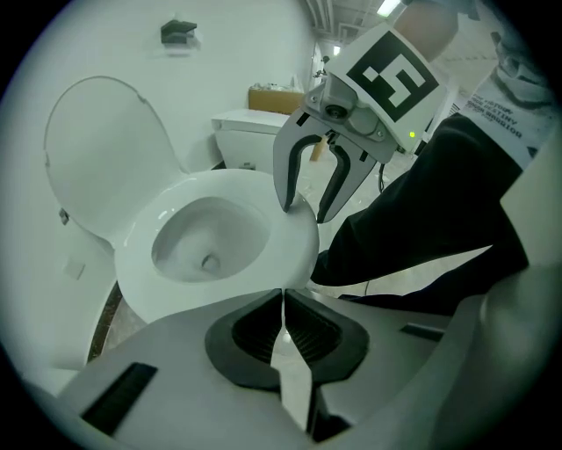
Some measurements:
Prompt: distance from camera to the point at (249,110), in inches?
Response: roughly 33.1 in

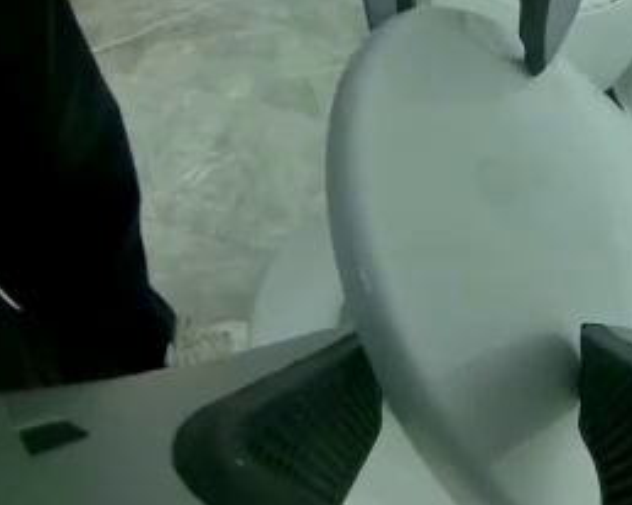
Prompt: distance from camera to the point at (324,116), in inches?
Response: roughly 38.0 in

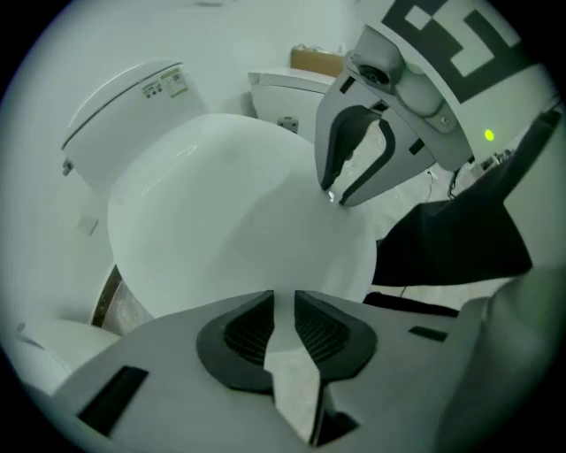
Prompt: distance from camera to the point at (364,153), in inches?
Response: roughly 35.8 in

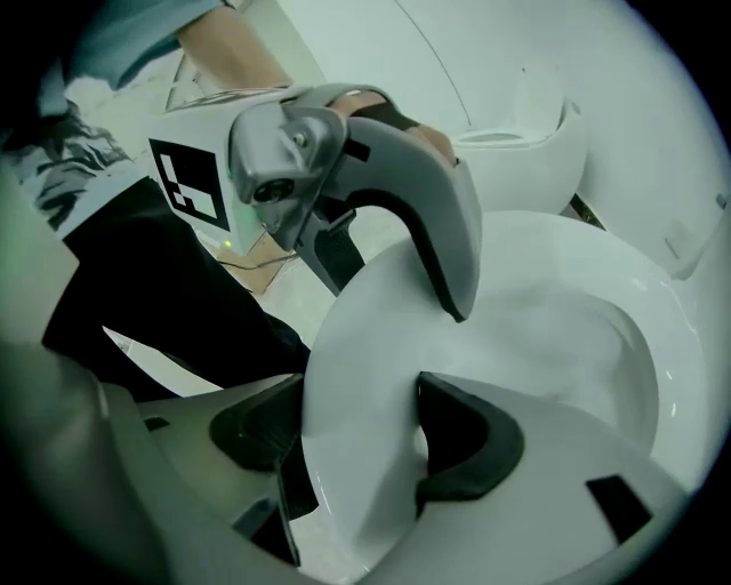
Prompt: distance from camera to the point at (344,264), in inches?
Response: roughly 4.8 in

